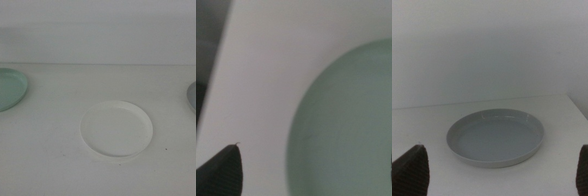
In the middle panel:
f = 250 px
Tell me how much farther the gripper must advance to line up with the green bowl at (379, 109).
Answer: 0.101 m
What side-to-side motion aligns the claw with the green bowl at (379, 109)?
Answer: right by 0.059 m
